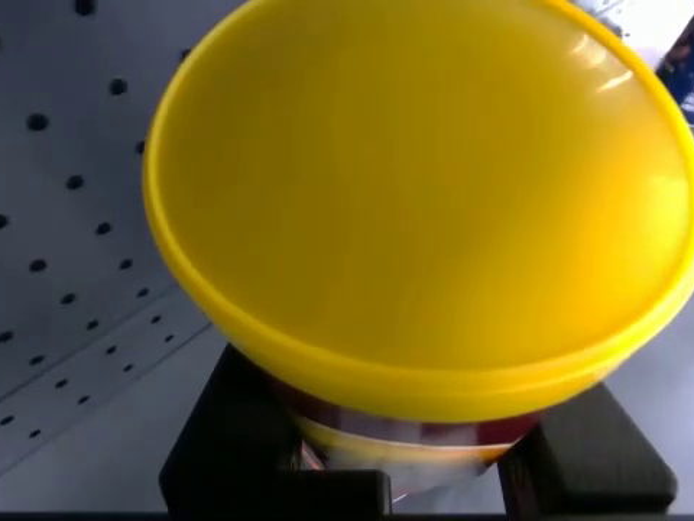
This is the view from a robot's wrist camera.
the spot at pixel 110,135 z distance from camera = 176 mm.
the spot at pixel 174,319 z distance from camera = 259 mm.
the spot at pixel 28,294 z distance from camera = 191 mm.
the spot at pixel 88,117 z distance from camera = 167 mm.
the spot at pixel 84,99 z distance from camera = 163 mm.
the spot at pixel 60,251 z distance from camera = 190 mm.
